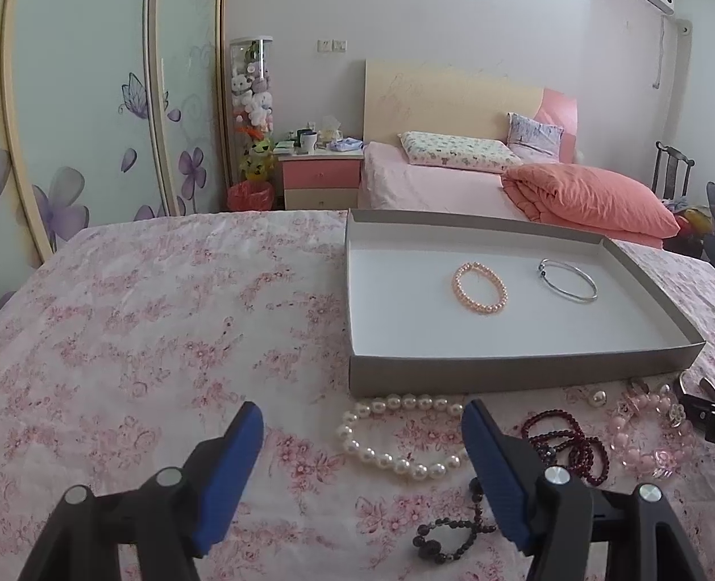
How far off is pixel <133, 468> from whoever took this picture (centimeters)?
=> Around 14.6 cm.
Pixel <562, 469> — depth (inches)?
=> The depth is 2.6 in.
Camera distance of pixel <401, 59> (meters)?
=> It's roughly 1.784 m from the lens.
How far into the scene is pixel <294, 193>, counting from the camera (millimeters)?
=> Around 1912 mm.
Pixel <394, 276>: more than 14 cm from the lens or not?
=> yep
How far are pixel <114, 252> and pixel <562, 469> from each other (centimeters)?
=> It comes to 45.4 cm.
